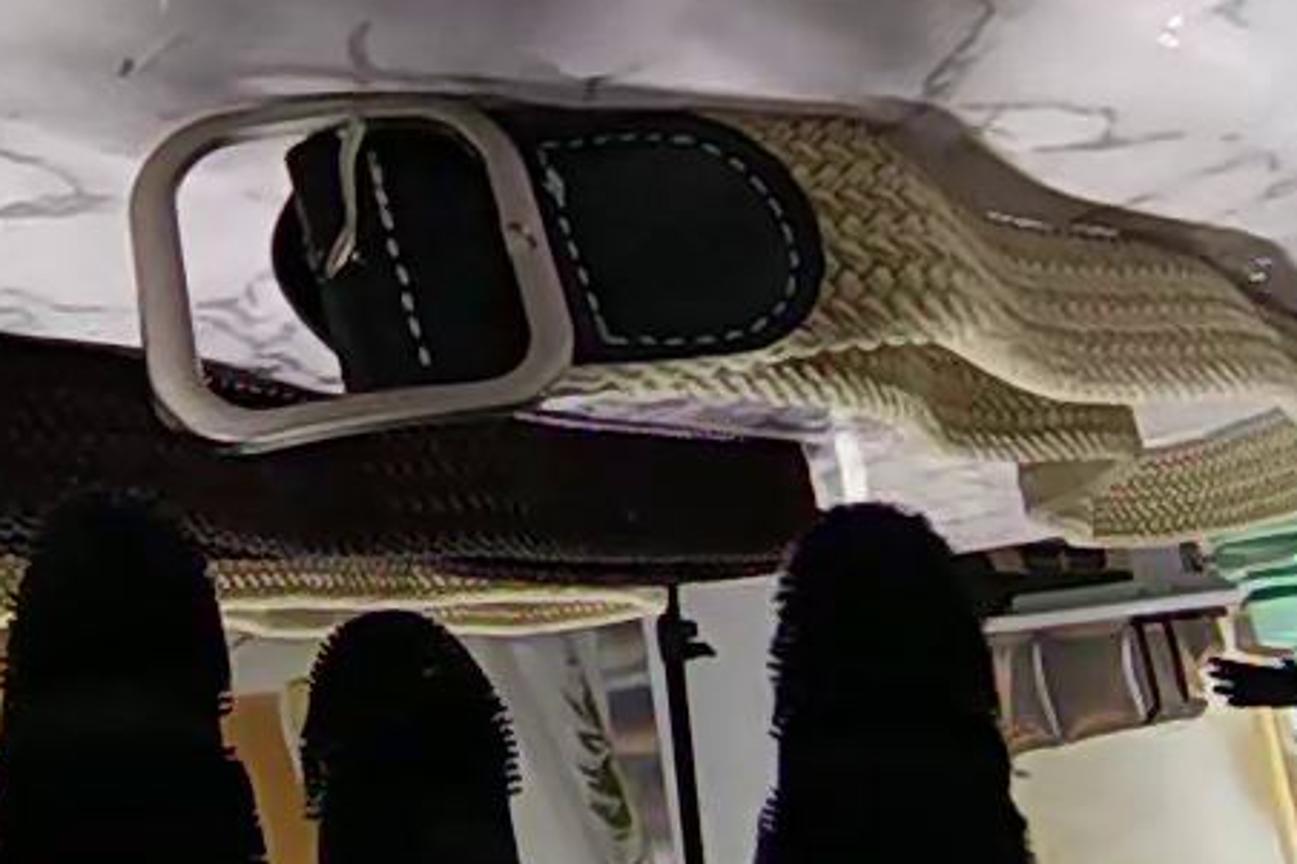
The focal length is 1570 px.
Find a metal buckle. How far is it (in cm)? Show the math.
Location: (457, 400)
Edges: (138, 298), (543, 232)
Span in the image = √((543 - 138)² + (298 - 232)²) = 410 px
Actual span ≈ 4.4 cm
Depth = focal length × actual span / span in the image = 1570 × 4.4 / 410 = 16.8 cm
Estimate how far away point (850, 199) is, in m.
0.193
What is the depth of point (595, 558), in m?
0.370
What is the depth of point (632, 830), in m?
1.328
